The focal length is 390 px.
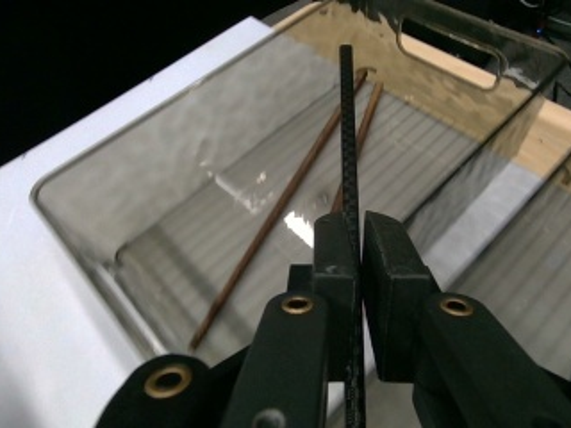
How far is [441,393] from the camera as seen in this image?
6.2 centimetres

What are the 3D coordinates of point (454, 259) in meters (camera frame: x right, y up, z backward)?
(0.102, -0.028, -0.227)

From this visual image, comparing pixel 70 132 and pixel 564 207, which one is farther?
pixel 70 132

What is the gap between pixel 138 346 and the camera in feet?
0.507

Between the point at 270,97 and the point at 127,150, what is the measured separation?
0.349 ft

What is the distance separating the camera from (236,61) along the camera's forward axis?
245 millimetres

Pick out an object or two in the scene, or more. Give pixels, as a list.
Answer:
- chopstick (348, 134)

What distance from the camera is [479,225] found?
236 millimetres

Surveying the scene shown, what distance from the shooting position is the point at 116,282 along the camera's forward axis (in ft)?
0.711

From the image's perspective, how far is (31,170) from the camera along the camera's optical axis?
32.7 cm

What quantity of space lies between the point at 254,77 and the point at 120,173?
0.106 meters

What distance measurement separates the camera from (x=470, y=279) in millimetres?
217

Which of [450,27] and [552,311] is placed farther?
[450,27]

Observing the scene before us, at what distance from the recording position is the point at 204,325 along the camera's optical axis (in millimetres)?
230

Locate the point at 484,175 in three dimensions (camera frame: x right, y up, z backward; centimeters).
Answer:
(11.8, 2.3, -22.1)

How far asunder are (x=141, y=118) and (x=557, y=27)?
156.0cm

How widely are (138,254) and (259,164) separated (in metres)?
0.104

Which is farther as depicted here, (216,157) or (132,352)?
(216,157)
